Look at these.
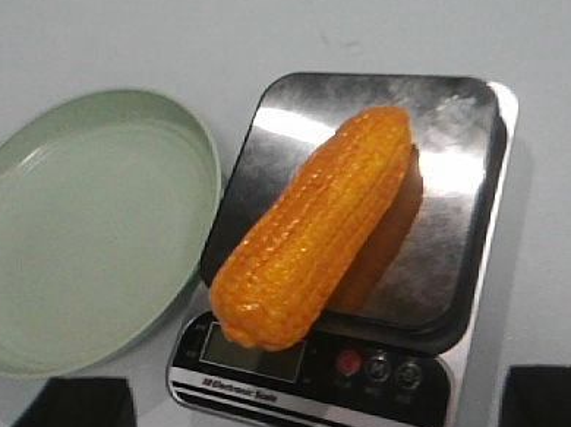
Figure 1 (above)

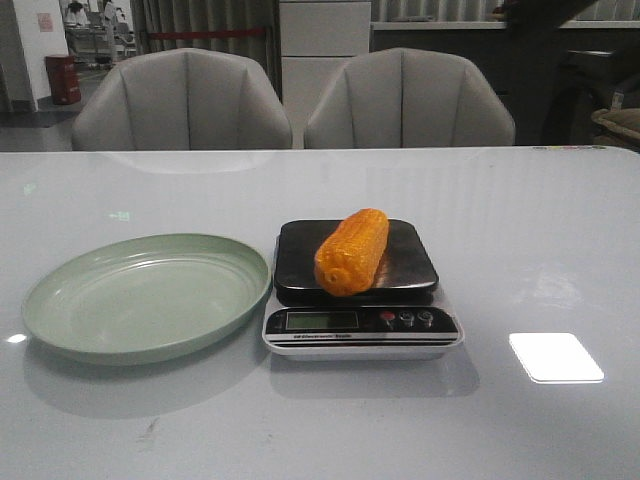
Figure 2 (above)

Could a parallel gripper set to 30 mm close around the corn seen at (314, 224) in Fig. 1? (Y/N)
N

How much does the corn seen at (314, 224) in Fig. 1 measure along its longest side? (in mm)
134 mm

